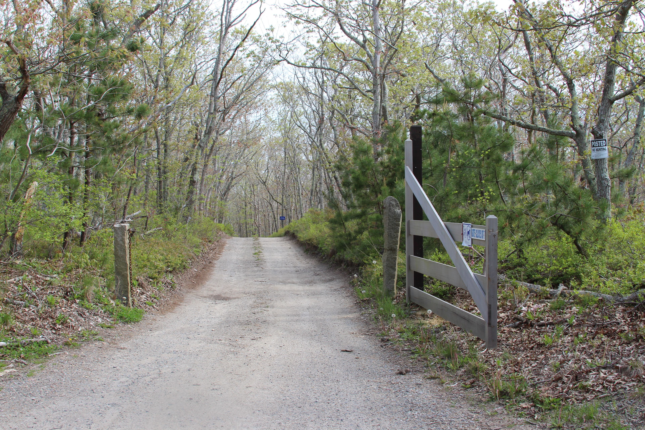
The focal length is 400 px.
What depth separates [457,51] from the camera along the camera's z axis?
18.8 m

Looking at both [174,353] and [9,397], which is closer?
[9,397]

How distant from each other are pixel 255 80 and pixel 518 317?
1769 cm

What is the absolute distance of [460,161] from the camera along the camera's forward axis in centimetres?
742

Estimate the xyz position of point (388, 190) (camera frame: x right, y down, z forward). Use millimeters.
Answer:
(1389, -515, 8422)

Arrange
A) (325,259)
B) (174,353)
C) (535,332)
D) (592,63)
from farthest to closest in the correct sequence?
(325,259) > (592,63) > (174,353) > (535,332)

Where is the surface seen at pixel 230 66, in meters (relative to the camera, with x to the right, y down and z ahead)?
(-4.95, -8.04, 21.58)

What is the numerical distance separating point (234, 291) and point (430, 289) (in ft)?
16.6

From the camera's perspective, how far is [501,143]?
7137 mm

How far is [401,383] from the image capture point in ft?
12.7

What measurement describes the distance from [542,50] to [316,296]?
974 cm

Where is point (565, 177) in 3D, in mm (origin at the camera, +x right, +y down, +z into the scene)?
(3689, -568, 6078)

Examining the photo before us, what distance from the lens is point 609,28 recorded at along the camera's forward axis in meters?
5.74

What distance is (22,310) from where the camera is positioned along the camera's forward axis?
524cm

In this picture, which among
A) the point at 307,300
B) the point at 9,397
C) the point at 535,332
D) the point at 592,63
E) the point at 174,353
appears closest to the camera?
the point at 9,397

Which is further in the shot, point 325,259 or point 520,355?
point 325,259

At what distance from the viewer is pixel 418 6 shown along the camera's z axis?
46.5 feet

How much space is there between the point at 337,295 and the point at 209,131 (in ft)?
32.2

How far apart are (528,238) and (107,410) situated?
5.75m

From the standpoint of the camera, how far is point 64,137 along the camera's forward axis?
27.2 feet

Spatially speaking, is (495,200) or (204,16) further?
(204,16)

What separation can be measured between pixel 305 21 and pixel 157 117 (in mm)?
7264

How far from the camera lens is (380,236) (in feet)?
29.5
